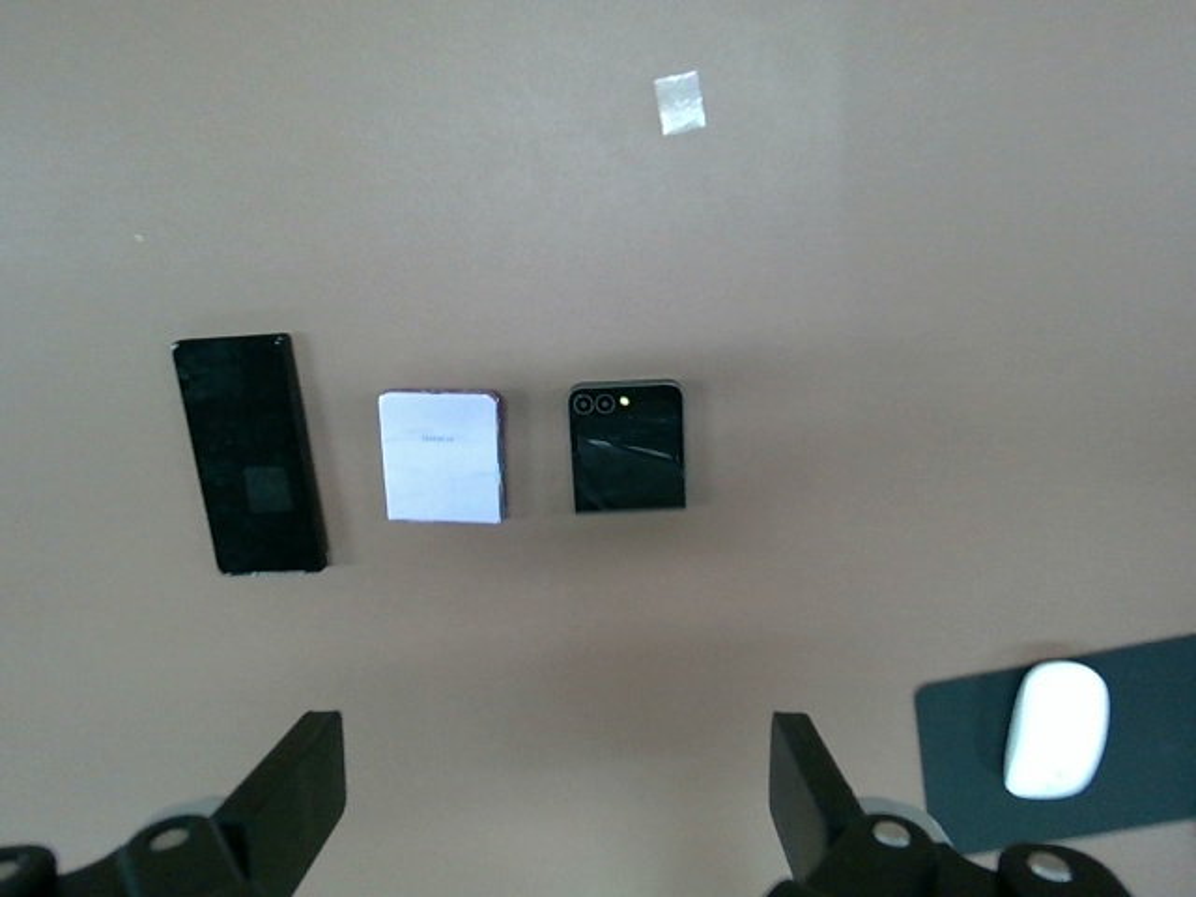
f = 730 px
The real-world distance between the longer black slab at (251, 455) and the small squarish black phone at (630, 451) is approximately 9.5 inches.
Side to side, the width of the small white-lavender phone at (441, 455) is about 3.0 inches.
The distance between the lens and the small squarish black phone at (630, 451) is 18.1 inches.
The photo places the longer black slab at a depth of 18.1 inches.
The small squarish black phone at (630, 451) is roughly 2.8 inches across.
The camera sees the small white-lavender phone at (441, 455) at a depth of 17.9 inches.
The white mouse sits 20.0 inches from the camera.
The object referred to as the longer black slab is roughly 6.2 inches long.
